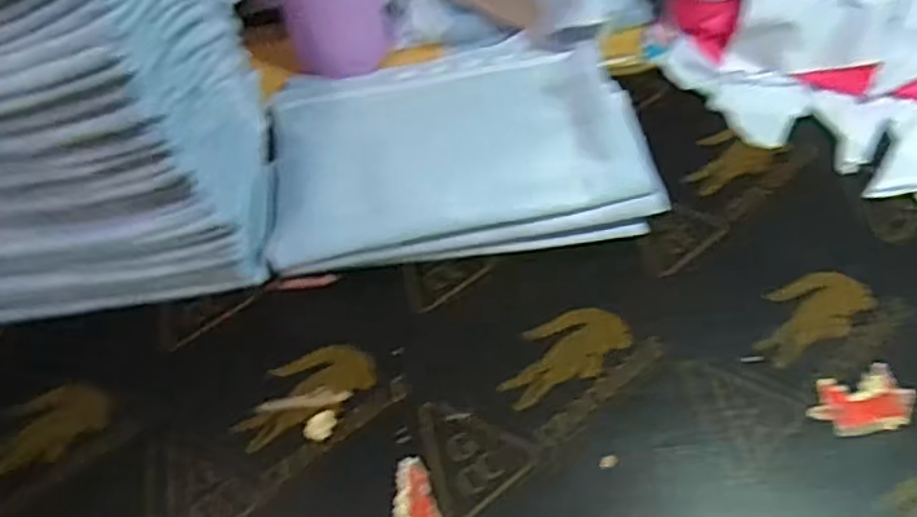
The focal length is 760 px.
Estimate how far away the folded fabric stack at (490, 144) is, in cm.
66.0
